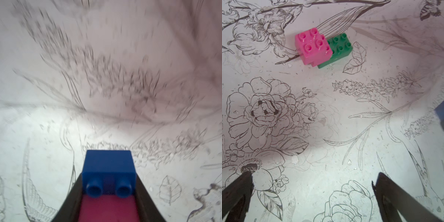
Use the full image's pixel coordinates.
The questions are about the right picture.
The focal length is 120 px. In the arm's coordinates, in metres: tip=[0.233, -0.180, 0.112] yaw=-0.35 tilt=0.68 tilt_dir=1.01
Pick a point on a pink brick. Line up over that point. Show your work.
Pink brick: at (312, 46)
Where the gripper would land: (304, 156)
Offset right in the picture ≈ 0.004 m
Offset up in the picture ≈ 0.135 m
Picture right, in the arm's axes = (cos(yaw), sin(yaw)) = (cos(-0.35), sin(-0.35)) = (0.939, -0.343)
Picture up, in the arm's axes = (-sin(yaw), cos(yaw)) = (0.343, 0.939)
Move = offset right × picture right + offset up × picture up = 0.004 × (0.939, -0.343) + 0.135 × (0.343, 0.939) = (0.050, 0.125) m
Target = tip + move = (0.233, -0.180) + (0.050, 0.125) = (0.283, -0.055) m
Length of the move = √(0.050² + 0.125²) = 0.135 m
Lined up to begin with (within 0.02 m)? 0.135 ≥ 0.02, so no
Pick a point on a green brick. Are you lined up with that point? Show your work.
Green brick: at (341, 47)
Where the gripper would land: (304, 156)
Offset right in the picture ≈ 0.058 m
Offset up in the picture ≈ 0.163 m
Picture right, in the arm's axes = (cos(yaw), sin(yaw)) = (cos(-0.35), sin(-0.35)) = (0.939, -0.343)
Picture up, in the arm's axes = (-sin(yaw), cos(yaw)) = (0.343, 0.939)
Move = offset right × picture right + offset up × picture up = 0.058 × (0.939, -0.343) + 0.163 × (0.343, 0.939) = (0.110, 0.133) m
Target = tip + move = (0.233, -0.180) + (0.110, 0.133) = (0.343, -0.047) m
Length of the move = √(0.110² + 0.133²) = 0.173 m
Lined up (within 0.02 m)? 0.173 ≥ 0.02, so no
